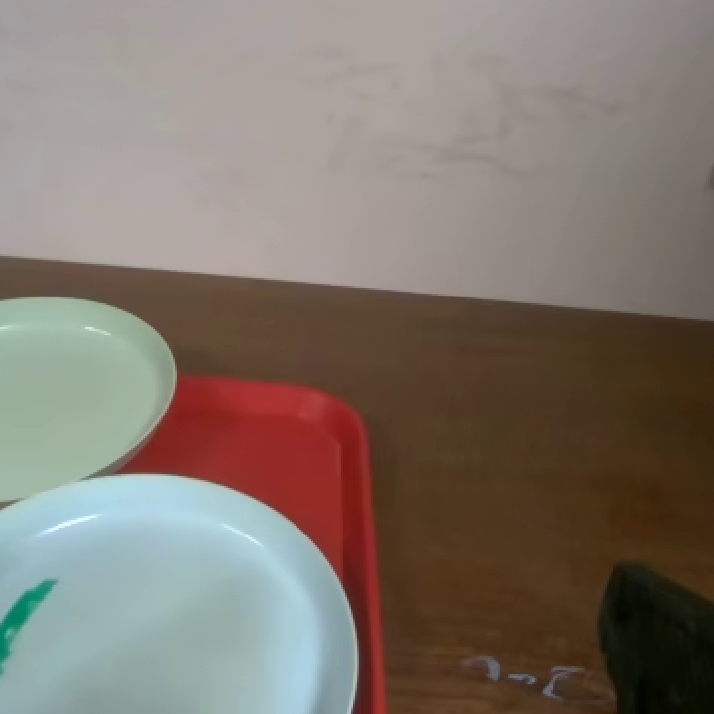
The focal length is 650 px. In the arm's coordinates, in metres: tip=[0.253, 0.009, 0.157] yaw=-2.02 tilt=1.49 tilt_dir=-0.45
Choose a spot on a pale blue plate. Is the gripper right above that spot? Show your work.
Pale blue plate: at (199, 597)
Going straight down, the gripper lands: below the image
Error right in the image ≈ -0.031 m
Error up in the image ≈ 0.131 m
Image right, in the arm's axes = (cos(yaw), sin(yaw)) = (cos(-2.02), sin(-2.02)) = (-0.434, -0.901)
Image up, in the arm's axes = (-sin(yaw), cos(yaw)) = (0.901, -0.434)
Move = error right · image right + error up · image up = -0.031 · (-0.434, -0.901) + 0.131 · (0.901, -0.434) = (0.131, -0.029) m
New position = tip + move = (0.253, 0.009) + (0.131, -0.029) = (0.384, -0.020) m
Length of the move = √(0.131² + (-0.029)²) = 0.134 m
Lined up (within 0.02 m)? 0.134 ≥ 0.02, so no
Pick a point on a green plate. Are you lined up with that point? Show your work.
Green plate: at (20, 399)
Going straight down, the gripper lands: below the image
Error right in the image ≈ -0.160 m
Error up in the image ≈ 0.268 m
Image right, in the arm's axes = (cos(yaw), sin(yaw)) = (cos(-2.02), sin(-2.02)) = (-0.434, -0.901)
Image up, in the arm's axes = (-sin(yaw), cos(yaw)) = (0.901, -0.434)
Move = error right · image right + error up · image up = -0.160 · (-0.434, -0.901) + 0.268 · (0.901, -0.434) = (0.311, 0.028) m
New position = tip + move = (0.253, 0.009) + (0.311, 0.028) = (0.564, 0.037) m
Length of the move = √(0.311² + 0.028²) = 0.312 m
Lined up (within 0.02 m)? 0.312 ≥ 0.02, so no
